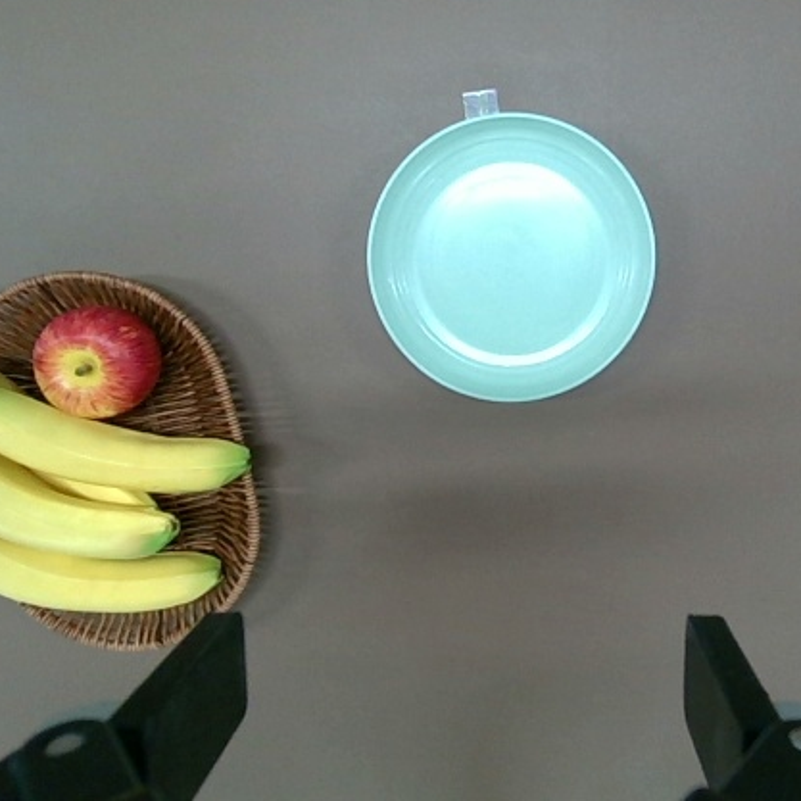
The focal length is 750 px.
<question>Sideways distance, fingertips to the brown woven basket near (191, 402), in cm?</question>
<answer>Left 23 centimeters.</answer>
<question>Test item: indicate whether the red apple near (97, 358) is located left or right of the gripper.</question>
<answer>Left.</answer>
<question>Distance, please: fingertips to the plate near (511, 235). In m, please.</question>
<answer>0.39 meters.</answer>
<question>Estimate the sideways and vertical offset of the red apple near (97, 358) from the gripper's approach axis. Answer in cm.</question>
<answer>Left 26 centimeters, up 3 centimeters.</answer>
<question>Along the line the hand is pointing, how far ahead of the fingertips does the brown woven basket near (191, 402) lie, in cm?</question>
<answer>37 centimeters.</answer>
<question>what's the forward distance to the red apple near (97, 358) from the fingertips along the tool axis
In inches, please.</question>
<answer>12 inches.</answer>
